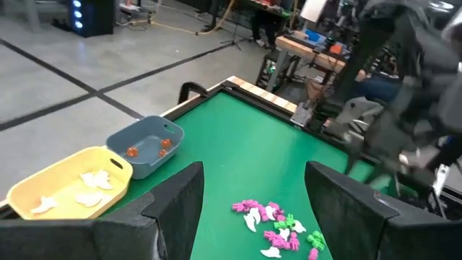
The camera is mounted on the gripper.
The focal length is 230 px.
Where's the orange tray at (56, 183) relative to you, gripper frame, all three ways?
A) 0.297 meters to the left, 0.151 meters down and 0.226 meters forward B) 0.297 meters to the right, 0.151 meters down and 0.226 meters forward C) 0.297 meters to the left, 0.151 meters up and 0.226 meters forward D) 0.297 meters to the right, 0.151 meters up and 0.226 meters forward
A
